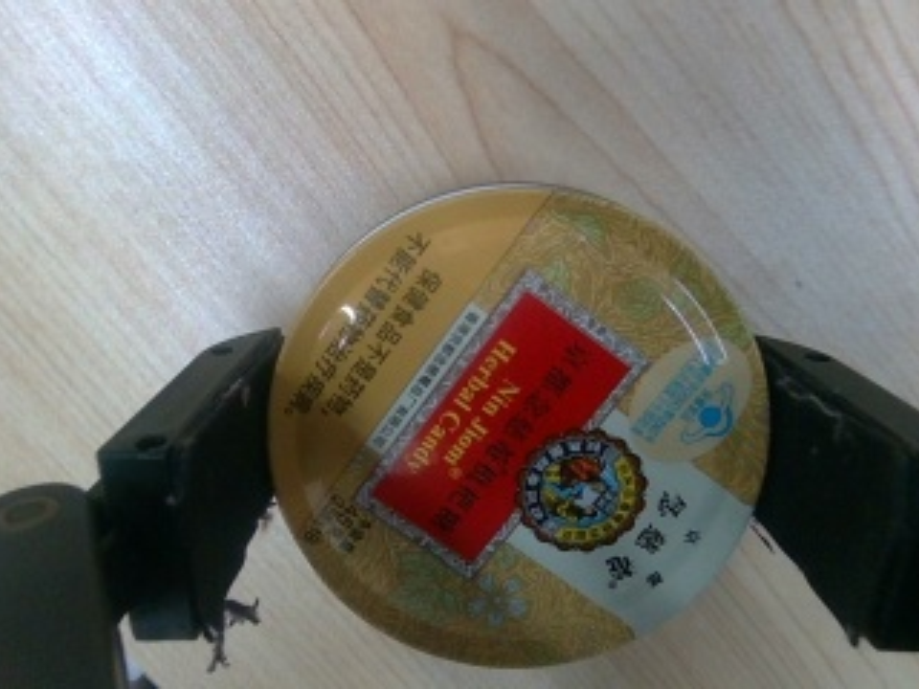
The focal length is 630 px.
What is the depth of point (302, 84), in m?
0.105
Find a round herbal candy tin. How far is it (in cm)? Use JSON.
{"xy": [518, 394], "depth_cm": 8.0}
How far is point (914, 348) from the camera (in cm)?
11.4
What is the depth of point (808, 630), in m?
0.128
